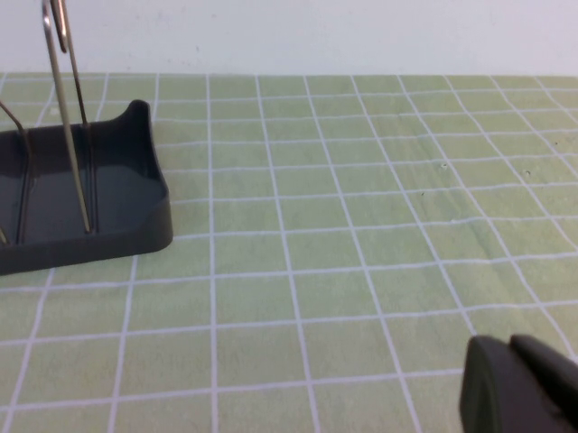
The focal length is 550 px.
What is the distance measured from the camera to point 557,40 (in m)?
0.57

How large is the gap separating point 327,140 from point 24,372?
29.6cm

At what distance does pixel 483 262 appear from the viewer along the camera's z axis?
371mm

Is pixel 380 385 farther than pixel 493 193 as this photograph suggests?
No

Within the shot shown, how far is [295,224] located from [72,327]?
16.0cm

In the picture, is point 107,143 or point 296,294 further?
point 107,143

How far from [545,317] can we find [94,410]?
26.4 cm

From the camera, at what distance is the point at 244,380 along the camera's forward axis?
289mm

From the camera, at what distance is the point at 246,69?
0.55 meters

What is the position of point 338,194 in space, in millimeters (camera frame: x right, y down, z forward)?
(39, -26, 417)

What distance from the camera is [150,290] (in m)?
0.33

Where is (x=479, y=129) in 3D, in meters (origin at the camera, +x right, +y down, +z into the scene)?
(0.175, -0.091, 0.503)

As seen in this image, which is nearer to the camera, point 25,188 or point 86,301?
point 86,301

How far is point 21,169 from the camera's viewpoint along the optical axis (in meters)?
0.41

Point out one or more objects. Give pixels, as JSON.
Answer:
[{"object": "rack", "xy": [135, 216]}]

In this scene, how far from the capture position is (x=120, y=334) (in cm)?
30.6

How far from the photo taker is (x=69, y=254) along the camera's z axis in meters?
0.33

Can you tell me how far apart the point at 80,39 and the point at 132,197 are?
0.676 ft
